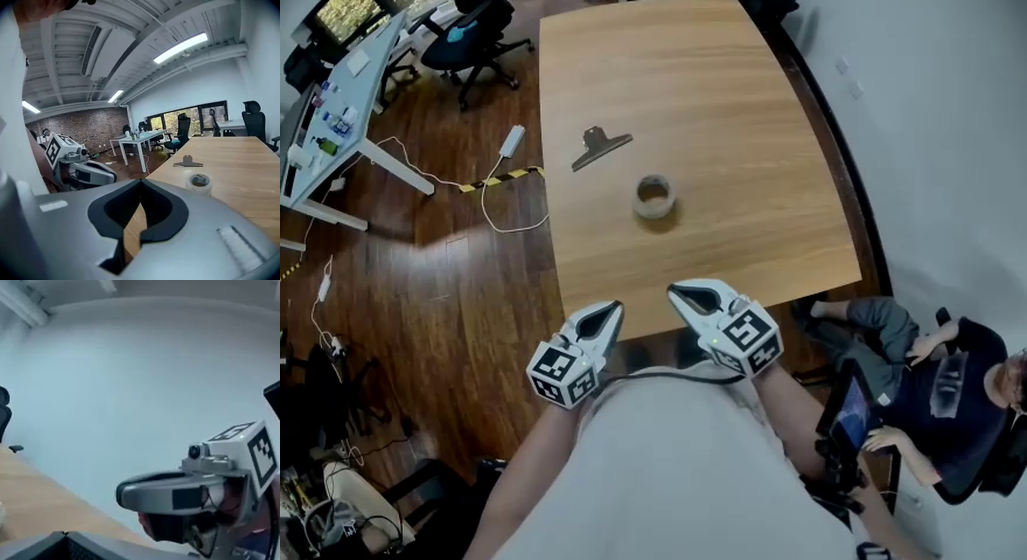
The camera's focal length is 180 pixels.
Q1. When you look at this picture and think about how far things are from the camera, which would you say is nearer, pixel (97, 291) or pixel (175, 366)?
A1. The nearer one is pixel (175, 366).

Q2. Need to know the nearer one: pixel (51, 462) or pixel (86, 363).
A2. Pixel (51, 462), it seems.

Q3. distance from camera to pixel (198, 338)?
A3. Roughly 168 cm from the viewpoint.

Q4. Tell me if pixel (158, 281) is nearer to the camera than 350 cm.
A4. Yes

